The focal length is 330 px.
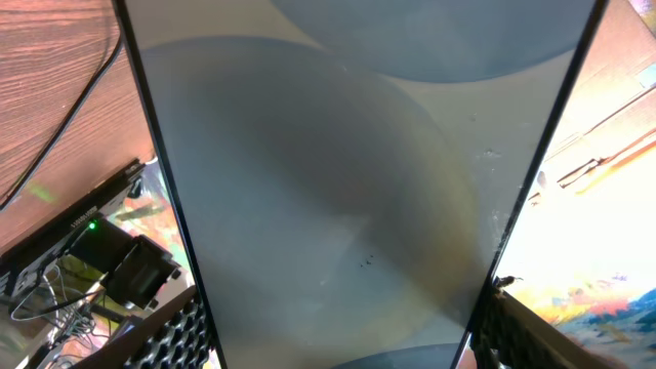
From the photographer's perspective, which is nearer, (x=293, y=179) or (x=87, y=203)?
(x=293, y=179)

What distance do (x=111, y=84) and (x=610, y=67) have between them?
977 millimetres

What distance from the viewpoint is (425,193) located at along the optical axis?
7.2 centimetres

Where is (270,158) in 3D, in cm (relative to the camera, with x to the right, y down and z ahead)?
(-1.2, -0.5, 6.8)

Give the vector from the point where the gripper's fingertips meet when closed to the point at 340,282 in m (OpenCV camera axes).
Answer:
(0.004, -0.009, -0.010)

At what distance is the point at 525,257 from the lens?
109.8cm

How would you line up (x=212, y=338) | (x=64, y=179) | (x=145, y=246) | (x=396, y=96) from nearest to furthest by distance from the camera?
1. (x=396, y=96)
2. (x=212, y=338)
3. (x=64, y=179)
4. (x=145, y=246)

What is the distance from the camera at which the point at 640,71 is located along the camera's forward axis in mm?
748

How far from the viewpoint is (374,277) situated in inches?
3.31

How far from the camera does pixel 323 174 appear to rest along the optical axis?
70 mm

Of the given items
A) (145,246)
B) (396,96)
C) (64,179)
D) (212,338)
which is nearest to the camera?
(396,96)

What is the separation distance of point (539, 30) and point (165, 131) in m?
0.070

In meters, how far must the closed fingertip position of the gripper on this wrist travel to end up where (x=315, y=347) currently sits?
0.015

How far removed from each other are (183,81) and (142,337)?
5.0 centimetres

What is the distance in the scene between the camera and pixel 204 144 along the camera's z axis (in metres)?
0.066

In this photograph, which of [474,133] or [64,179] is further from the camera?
[64,179]

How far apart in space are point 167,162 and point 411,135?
50mm

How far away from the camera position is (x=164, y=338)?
0.070 metres

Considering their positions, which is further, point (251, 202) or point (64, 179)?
point (64, 179)

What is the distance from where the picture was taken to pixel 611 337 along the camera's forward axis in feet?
3.986

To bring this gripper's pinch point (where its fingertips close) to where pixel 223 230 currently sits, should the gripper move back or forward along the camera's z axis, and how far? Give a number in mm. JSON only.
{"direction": "back", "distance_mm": 18}

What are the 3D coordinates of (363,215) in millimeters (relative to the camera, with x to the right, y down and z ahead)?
(8, 7, 75)

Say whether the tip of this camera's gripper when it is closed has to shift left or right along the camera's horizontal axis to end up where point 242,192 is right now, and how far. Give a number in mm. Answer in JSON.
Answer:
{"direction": "left", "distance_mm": 18}

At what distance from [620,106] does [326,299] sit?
102.2cm

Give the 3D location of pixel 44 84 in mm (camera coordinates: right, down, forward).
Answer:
(-210, -74, 244)

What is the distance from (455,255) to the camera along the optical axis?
8.0 cm

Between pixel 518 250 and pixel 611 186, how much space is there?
1.048 feet
